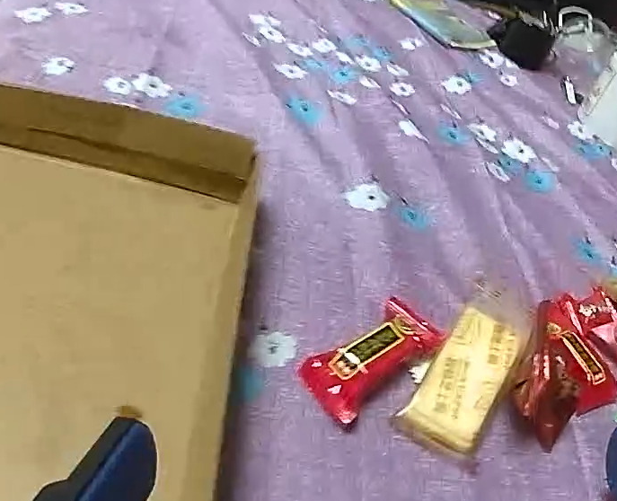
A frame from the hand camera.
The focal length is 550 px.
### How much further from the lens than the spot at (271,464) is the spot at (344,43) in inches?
10.7 inches

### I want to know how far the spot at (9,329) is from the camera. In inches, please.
8.1 inches

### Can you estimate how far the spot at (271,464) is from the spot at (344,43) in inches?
15.3 inches

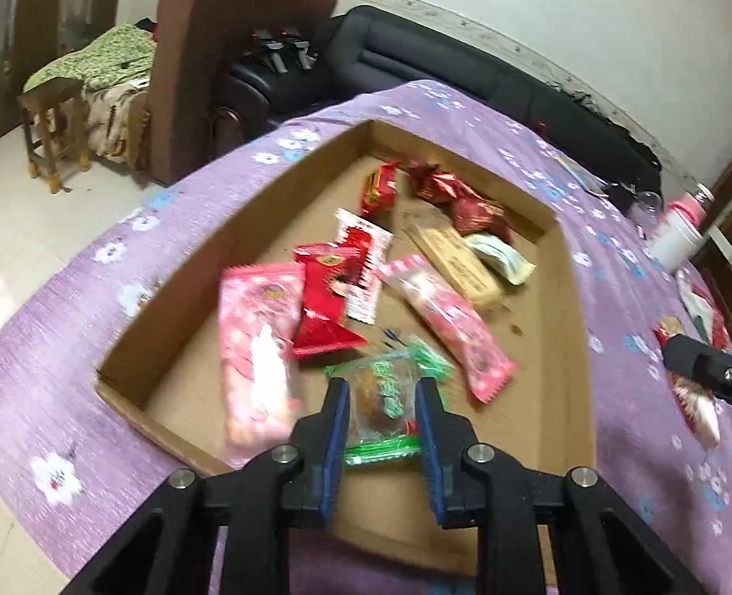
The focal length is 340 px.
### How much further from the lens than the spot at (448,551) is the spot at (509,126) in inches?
19.1 inches

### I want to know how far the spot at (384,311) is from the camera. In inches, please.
7.4 inches

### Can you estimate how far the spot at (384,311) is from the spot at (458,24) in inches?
69.6 inches

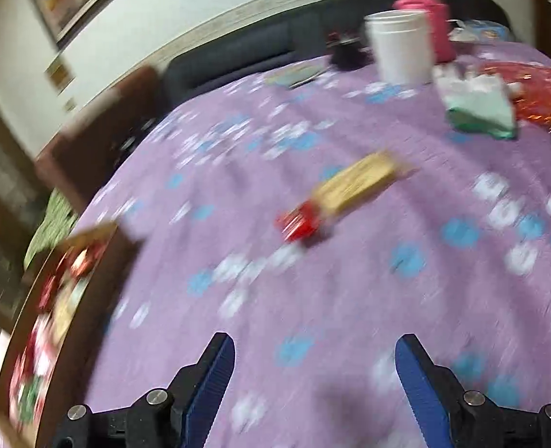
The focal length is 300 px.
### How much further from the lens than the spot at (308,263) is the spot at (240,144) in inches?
6.9 inches

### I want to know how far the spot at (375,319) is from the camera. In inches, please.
6.3 inches

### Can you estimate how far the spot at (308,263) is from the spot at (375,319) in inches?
2.6 inches

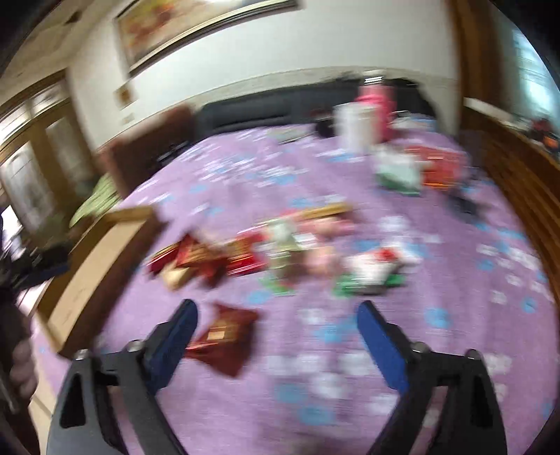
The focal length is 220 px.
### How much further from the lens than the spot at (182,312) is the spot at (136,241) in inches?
8.0 inches

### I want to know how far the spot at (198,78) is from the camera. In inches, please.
55.7 inches

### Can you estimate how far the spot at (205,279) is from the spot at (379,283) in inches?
7.5 inches

